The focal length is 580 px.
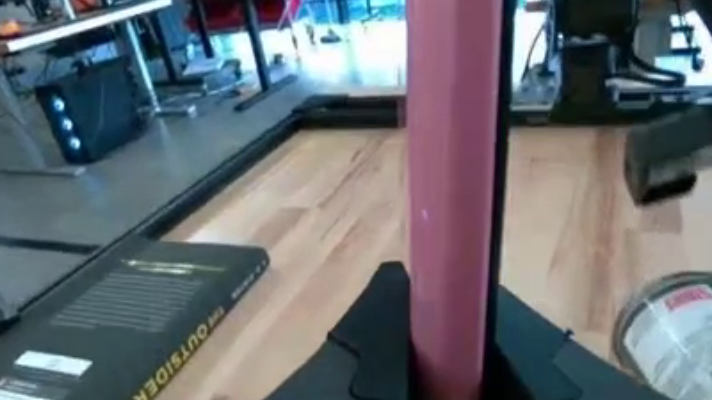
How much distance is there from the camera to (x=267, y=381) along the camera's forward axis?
351 mm

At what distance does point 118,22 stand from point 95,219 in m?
1.72

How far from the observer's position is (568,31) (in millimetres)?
584

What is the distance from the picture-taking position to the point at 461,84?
2.51 inches

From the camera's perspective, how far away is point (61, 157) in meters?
3.71

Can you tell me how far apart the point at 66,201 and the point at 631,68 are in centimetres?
298.1

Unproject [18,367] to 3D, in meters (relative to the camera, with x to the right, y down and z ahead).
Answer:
(-0.220, 0.110, 0.385)

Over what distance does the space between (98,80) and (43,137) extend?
0.64m

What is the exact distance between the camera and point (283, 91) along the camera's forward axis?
4078mm

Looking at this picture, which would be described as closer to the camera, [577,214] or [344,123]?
[577,214]

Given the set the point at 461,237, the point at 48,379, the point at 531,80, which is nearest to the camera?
the point at 461,237

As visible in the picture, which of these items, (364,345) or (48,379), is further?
(48,379)

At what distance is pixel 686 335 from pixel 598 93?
42.5cm

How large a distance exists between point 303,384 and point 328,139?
664mm

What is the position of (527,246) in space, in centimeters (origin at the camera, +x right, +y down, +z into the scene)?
(13.1, 3.5, 43.3)

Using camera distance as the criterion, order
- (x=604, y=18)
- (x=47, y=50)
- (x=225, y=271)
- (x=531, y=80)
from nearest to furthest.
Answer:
(x=225, y=271) < (x=604, y=18) < (x=531, y=80) < (x=47, y=50)

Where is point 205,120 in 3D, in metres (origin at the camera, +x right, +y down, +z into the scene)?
(-1.004, -0.537, 3.914)

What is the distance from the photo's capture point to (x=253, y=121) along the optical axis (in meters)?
3.67

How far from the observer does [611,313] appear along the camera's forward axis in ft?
1.15

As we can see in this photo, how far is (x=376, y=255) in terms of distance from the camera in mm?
458

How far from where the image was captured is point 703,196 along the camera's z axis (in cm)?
45.0

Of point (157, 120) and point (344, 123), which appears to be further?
point (157, 120)

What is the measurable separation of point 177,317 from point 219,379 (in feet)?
0.22
